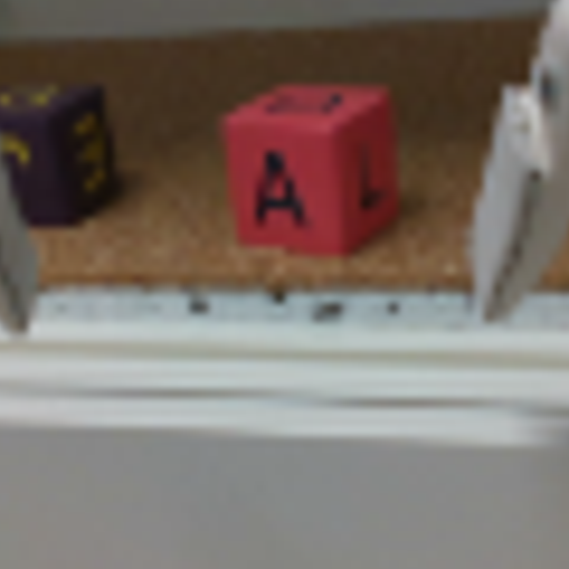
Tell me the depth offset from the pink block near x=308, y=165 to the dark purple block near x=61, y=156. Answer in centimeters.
4.0 centimeters.
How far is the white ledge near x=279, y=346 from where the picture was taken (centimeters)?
24.5 centimeters.
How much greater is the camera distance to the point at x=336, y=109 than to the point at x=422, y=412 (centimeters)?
4.3 centimeters.
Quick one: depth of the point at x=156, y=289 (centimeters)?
26.1 centimeters.
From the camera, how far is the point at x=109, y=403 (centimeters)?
23.0 centimeters.
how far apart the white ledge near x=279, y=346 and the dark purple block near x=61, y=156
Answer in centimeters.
9.5 centimeters.
